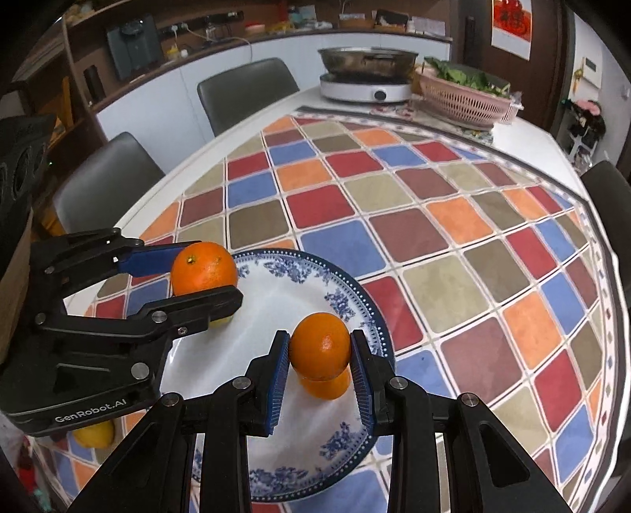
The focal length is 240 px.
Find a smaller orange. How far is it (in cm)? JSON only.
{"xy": [320, 355], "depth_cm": 10.6}
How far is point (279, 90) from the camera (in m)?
0.663
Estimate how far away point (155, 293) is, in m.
0.231
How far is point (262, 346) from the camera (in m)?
0.185
